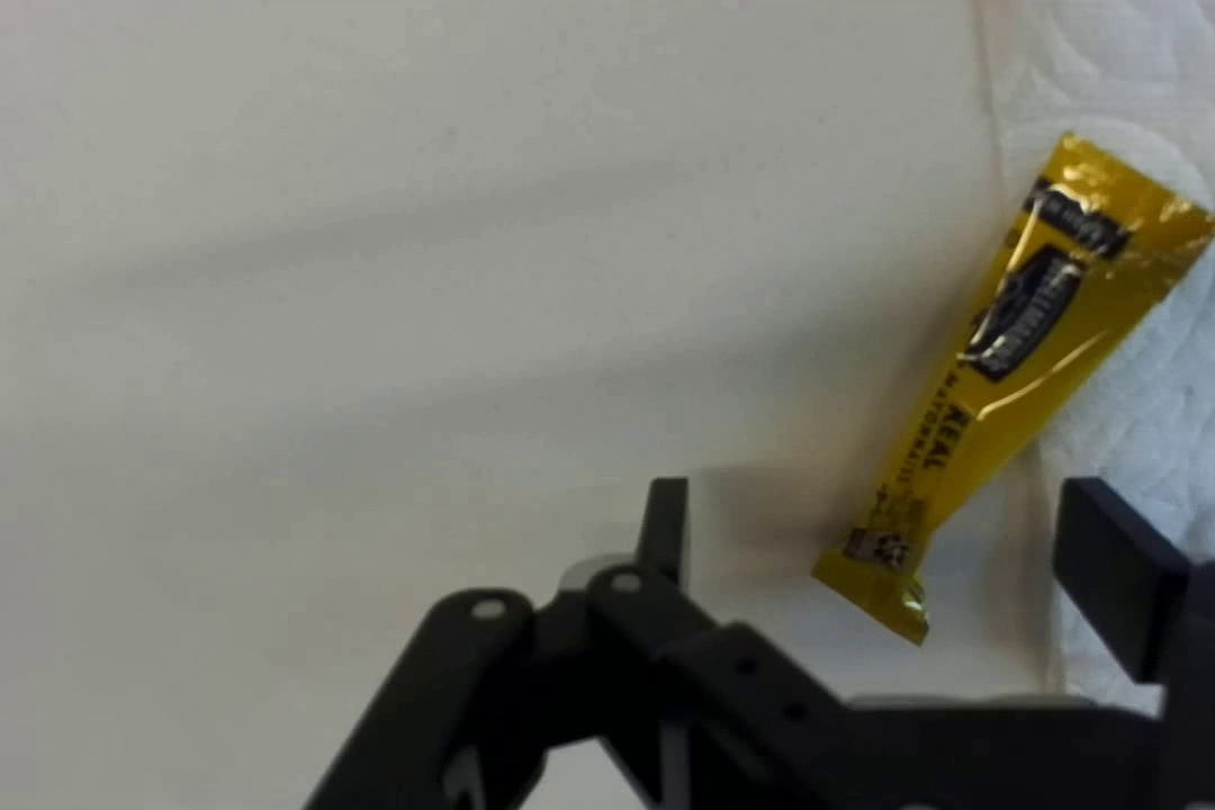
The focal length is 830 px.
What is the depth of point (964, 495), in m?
0.161
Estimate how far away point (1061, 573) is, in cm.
16.3
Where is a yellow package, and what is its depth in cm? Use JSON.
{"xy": [1107, 240], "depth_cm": 13.7}
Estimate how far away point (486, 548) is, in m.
0.191
